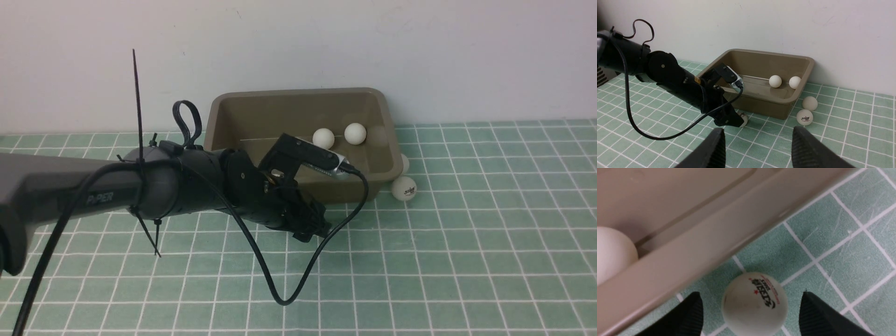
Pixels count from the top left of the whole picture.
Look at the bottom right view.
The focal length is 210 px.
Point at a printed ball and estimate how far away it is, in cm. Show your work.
Position in the image: (755, 304)
Opposite edges: (721, 303), (787, 303)
Size in the image = 787 - 721 = 66 px
Actual size ≈ 3.8 cm
Depth = focal length * actual size / size in the image = 210 * 3.8 / 66 = 12.1 cm
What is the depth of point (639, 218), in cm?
15.5
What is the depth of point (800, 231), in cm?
16.4
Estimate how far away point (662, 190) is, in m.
0.163
